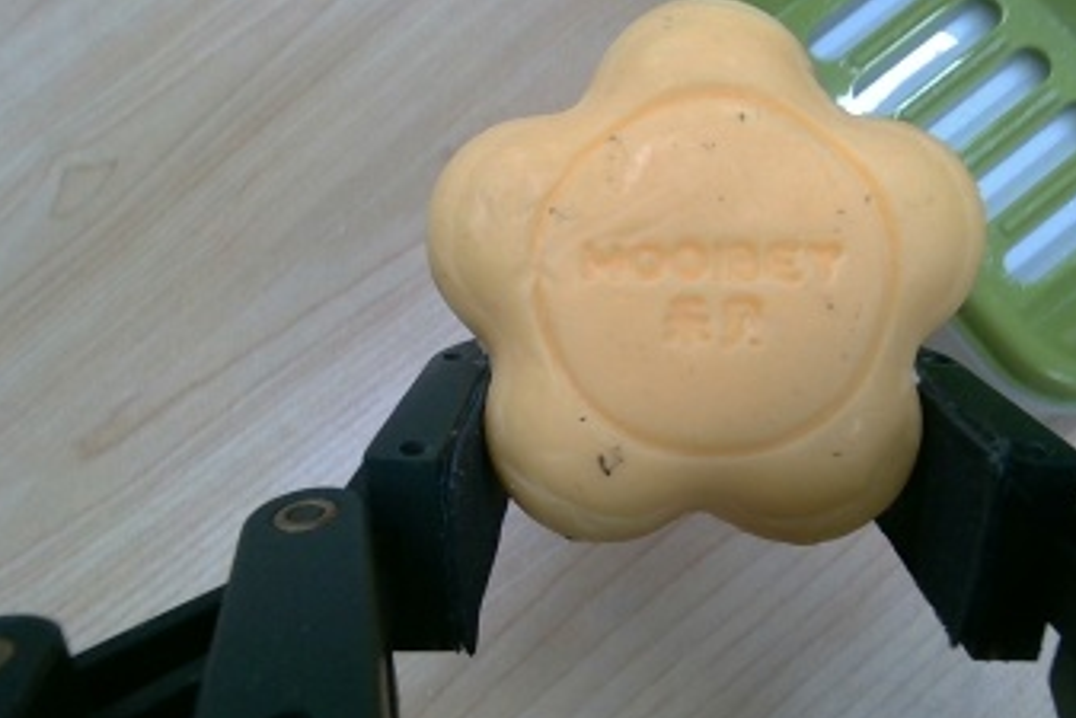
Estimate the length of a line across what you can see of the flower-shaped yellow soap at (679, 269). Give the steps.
True size ≈ 5.3 cm
Opposite edges: (434, 266), (971, 274)
Apparent size = √((971 - 434)² + (274 - 266)²) = 537 px
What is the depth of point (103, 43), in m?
0.179
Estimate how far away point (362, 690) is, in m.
0.049
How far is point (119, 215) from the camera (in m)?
0.174
